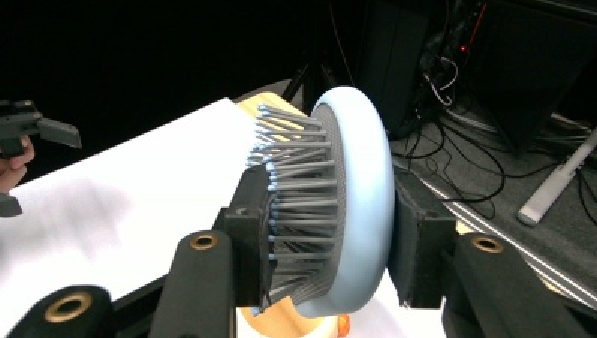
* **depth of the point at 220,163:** 20.0 in.
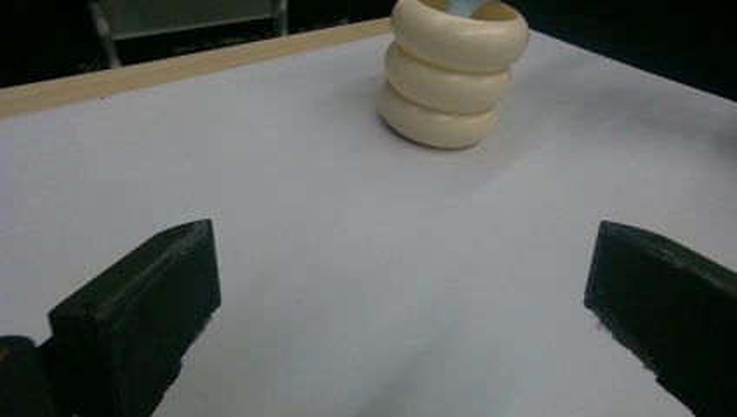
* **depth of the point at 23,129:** 10.3 in.
